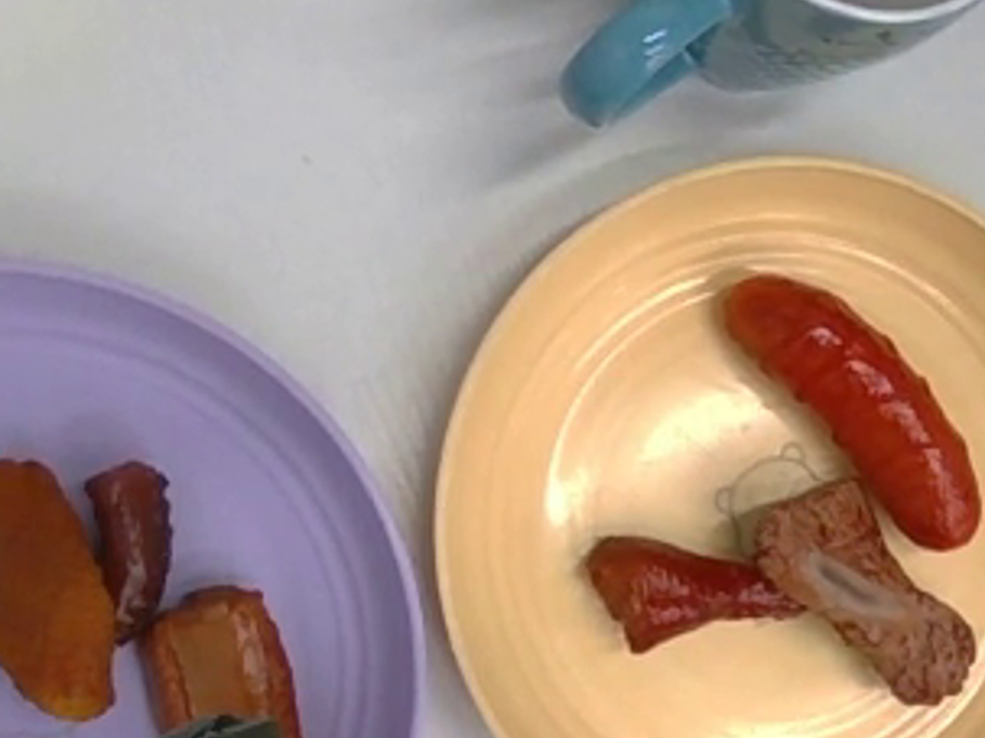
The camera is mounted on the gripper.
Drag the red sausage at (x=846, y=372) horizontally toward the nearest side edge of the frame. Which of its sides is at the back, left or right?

left

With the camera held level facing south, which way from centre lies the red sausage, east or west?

west

